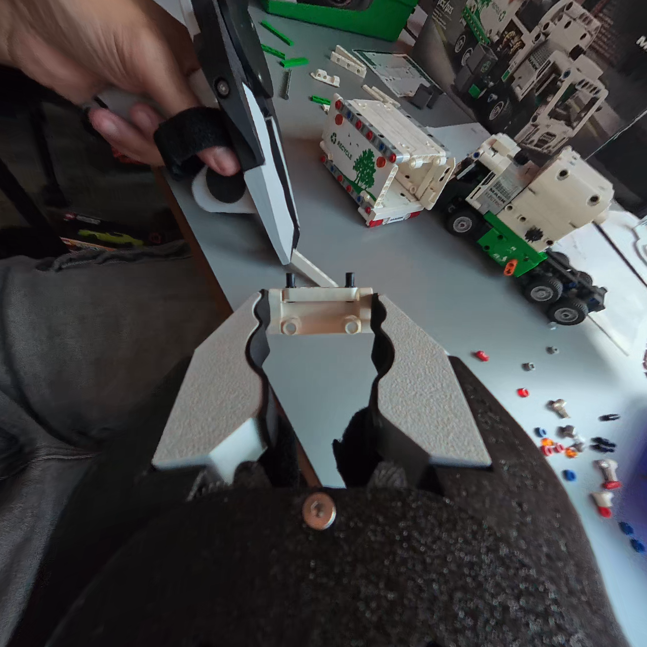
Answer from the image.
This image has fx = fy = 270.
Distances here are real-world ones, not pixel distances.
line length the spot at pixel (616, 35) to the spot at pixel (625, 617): 58.7 centimeters
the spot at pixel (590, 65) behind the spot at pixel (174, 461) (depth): 29.4 centimeters
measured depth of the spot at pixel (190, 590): 4.1 centimeters
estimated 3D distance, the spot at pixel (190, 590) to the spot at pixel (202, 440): 2.9 centimeters
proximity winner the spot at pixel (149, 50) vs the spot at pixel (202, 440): the spot at pixel (202, 440)
